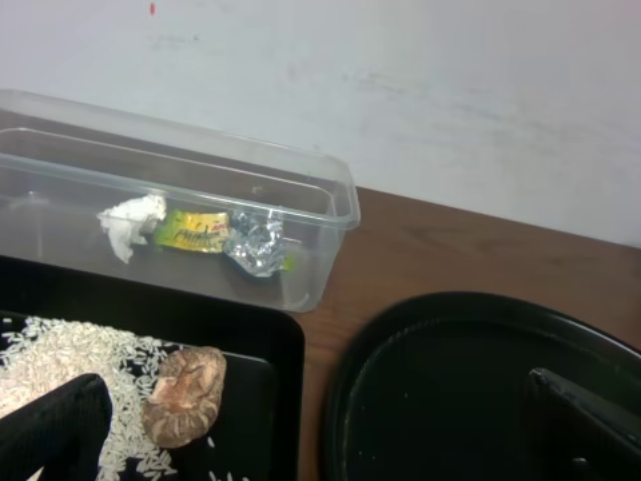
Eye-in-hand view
**What distance separates the point at (411, 195) from the camera?**
That's 25 inches.

**So how far away from us is the point at (506, 134) in this picture?**
The point at (506, 134) sits about 23 inches away.

**So how far away from us is the point at (397, 231) in this picture?**
Looks like 21 inches.

**Estimate the camera's range to the point at (614, 79).**
The depth is 22 inches.

**What's the distance from my viewpoint to the point at (564, 142)?**
23 inches from the camera.

